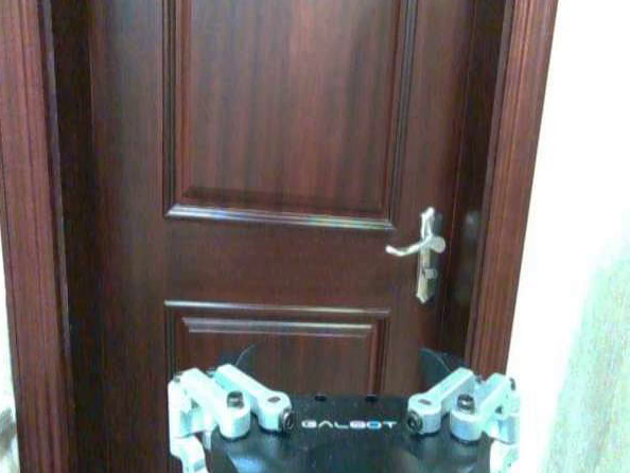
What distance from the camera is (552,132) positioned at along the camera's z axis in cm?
57.7

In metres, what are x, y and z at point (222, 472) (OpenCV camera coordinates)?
(-0.032, 0.061, 0.117)

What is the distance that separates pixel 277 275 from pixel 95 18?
0.440 m

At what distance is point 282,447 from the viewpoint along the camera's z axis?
0.120 metres

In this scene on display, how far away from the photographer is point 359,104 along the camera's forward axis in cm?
63.1

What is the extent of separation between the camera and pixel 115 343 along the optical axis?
2.110 feet

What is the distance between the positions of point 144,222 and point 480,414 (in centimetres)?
62.4

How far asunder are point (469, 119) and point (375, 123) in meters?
0.170

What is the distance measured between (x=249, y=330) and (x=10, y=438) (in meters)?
0.388

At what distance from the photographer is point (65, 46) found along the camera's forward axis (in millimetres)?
513

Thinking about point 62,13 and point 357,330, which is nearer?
point 62,13

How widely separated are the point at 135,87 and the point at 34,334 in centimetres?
33.2

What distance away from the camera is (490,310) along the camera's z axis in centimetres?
58.4

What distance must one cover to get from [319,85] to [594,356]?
0.648m

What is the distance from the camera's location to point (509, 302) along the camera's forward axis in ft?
1.906

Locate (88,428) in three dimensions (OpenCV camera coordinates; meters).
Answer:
(-0.399, 0.254, 0.603)

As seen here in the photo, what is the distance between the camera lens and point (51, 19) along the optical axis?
0.485 metres

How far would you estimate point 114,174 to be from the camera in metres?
0.605

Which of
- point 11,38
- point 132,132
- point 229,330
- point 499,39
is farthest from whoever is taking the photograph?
point 229,330

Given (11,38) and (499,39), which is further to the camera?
(499,39)

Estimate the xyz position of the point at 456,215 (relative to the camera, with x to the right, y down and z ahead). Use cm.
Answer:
(27.0, -3.0, 65.3)

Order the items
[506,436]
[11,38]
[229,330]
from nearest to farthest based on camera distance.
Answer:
[506,436] → [11,38] → [229,330]

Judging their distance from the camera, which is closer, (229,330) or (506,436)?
(506,436)
